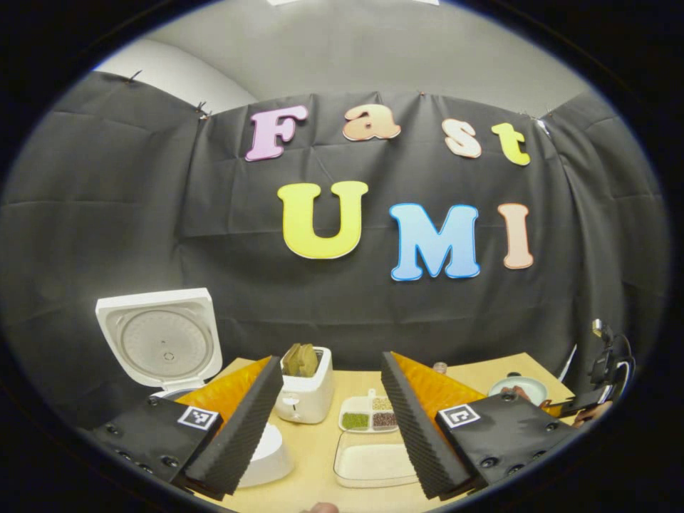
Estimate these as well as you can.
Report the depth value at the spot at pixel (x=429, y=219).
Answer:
About 81.4 cm.
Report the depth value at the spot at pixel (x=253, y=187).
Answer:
About 86.8 cm.
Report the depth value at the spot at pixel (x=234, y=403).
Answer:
About 7.9 cm.
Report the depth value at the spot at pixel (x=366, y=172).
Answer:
About 83.7 cm.
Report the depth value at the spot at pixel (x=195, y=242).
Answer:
About 87.5 cm.
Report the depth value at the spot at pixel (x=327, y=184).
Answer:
About 85.5 cm.
